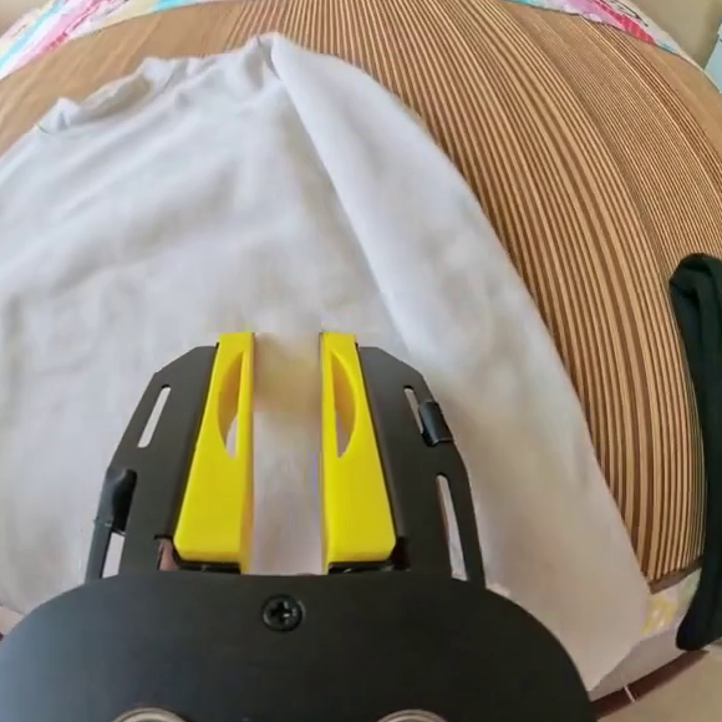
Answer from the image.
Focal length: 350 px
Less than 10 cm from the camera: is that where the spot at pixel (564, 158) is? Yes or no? no
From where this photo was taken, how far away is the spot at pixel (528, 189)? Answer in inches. 10.6 in
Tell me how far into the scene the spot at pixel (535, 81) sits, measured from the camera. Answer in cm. 32.5 cm
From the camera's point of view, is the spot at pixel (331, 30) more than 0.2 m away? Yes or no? yes
